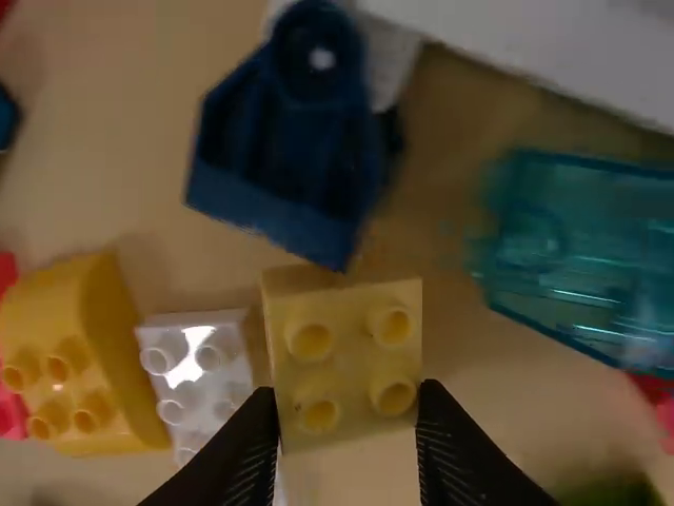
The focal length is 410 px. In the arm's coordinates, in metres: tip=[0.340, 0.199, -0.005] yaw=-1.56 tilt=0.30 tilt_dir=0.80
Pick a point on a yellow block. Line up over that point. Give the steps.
Yellow block: pixel (68, 316)
Going straight down, the gripper lands at: (348, 406)
Error right in the picture ≈ -0.076 m
Error up in the picture ≈ 0.015 m
Picture right, in the arm's axes = (cos(yaw), sin(yaw)) = (cos(-1.56), sin(-1.56)) = (0.011, -1.000)
Picture up, in the arm's axes = (-sin(yaw), cos(yaw)) = (1.000, 0.011)
Move = error right × picture right + error up × picture up = -0.076 × (0.011, -1.000) + 0.015 × (1.000, 0.011) = (0.014, 0.076) m
Goal = tip + move = (0.340, 0.199) + (0.014, 0.076) = (0.354, 0.275) m
Distance to move = √(0.014² + 0.076²) = 0.077 m
Lined up before moving (within 0.02 m)? 0.077 ≥ 0.02, so no
